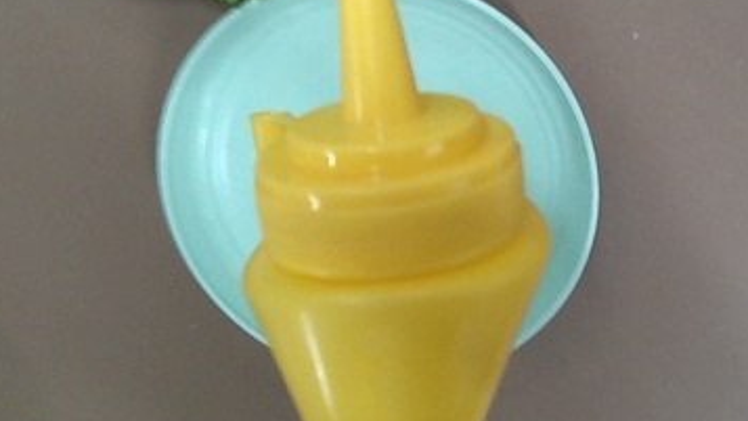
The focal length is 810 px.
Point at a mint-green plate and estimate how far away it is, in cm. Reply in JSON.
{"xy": [267, 57], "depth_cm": 36.2}
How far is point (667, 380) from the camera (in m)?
0.421
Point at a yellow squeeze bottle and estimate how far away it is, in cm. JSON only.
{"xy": [397, 267], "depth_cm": 11.3}
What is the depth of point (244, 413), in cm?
44.5
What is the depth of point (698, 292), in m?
0.403
